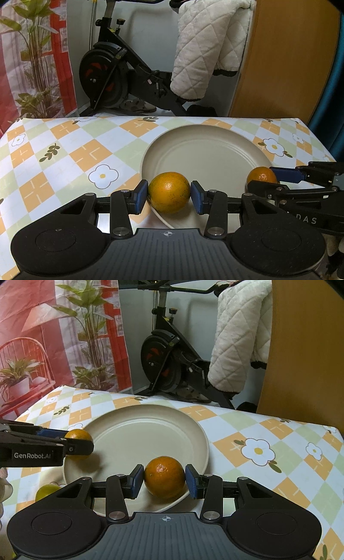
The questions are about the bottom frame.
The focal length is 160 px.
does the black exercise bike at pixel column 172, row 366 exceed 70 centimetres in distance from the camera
Yes
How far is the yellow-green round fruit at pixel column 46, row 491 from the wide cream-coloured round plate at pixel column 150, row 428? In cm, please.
About 17.7 centimetres
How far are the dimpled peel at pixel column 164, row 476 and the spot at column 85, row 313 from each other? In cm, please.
About 97.8 centimetres
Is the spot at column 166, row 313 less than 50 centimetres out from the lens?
No
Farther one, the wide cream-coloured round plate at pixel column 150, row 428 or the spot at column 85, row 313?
The spot at column 85, row 313
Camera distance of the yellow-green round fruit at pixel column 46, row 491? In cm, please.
About 13.1 centimetres
